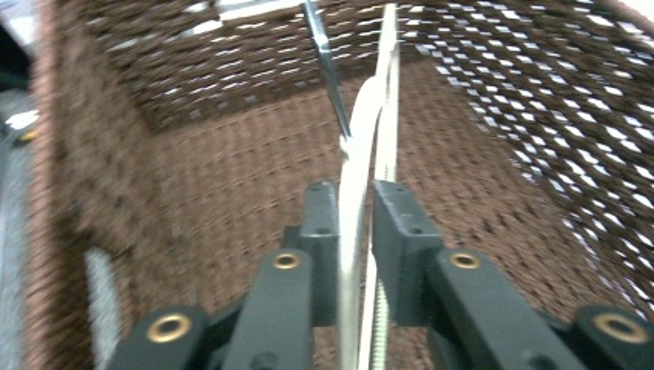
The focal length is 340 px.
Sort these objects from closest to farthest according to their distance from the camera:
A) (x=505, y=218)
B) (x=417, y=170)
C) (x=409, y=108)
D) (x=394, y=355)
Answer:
1. (x=394, y=355)
2. (x=505, y=218)
3. (x=417, y=170)
4. (x=409, y=108)

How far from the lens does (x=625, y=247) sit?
0.672 ft

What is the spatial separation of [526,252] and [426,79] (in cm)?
17.1

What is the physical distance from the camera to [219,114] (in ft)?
0.941

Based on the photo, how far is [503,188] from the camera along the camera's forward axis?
0.247m

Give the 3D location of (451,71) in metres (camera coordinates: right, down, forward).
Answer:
(0.114, -0.105, 0.308)

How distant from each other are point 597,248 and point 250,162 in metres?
0.249

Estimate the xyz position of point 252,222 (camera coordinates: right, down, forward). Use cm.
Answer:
(-5.3, 2.6, 23.6)

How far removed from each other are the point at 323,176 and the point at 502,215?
131mm

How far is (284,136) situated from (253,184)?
0.163 feet

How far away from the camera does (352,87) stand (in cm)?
30.1

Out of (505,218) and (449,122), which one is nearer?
(505,218)

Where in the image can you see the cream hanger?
(363, 139)

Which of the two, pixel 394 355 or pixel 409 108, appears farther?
pixel 409 108

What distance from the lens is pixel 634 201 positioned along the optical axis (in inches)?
7.75

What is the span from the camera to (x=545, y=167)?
0.247 metres

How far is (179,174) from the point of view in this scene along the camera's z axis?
257 mm

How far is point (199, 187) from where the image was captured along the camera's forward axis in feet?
0.826
